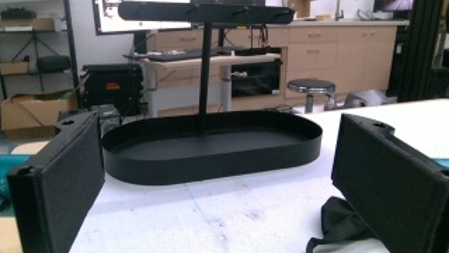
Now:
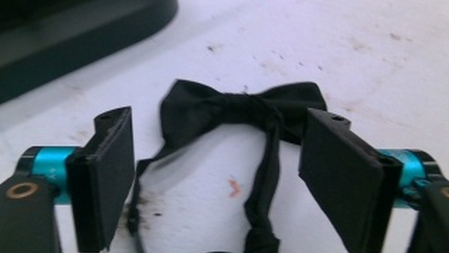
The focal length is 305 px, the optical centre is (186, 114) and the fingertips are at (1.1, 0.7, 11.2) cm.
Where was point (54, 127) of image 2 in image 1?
[231, 205]
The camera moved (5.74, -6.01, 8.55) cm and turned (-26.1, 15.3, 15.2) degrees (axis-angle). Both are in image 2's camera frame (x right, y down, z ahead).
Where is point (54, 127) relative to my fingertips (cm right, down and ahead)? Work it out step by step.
In image 1: (231, 205)
Lens distortion: small
Corrected for the turn = (231, 205) rotated by (26.1, -15.3, -15.2) degrees = (152, 60)
Parallax in x = 152 − 54 = 98 px
Pixels from centre = 152 − 186 = -34 px
Depth = (focal length × move right − pixels from centre × move ahead) ÷ parallax = (305 × 5.74 − (-34) × 8.55) ÷ 98 = (1750.7 − (-290.7)) ÷ 98 = 2041.4 ÷ 98 = 20.8 cm
Right of the camera = (x − centre x) × depth ÷ focal length = (54 − 186) × 20.8 ÷ 305 = -9.0 cm
Down from the camera = (y − centre y) × depth ÷ focal length = (127 − 114) × 20.8 ÷ 305 = 0.9 cm
From the fingertips = (right, down, depth) − fingertips = (-9.0, 0.9, 20.8) − (1.1, 0.7, 11.2) = (-10.1, 0.2, 9.6) cm
Between the fingers? no
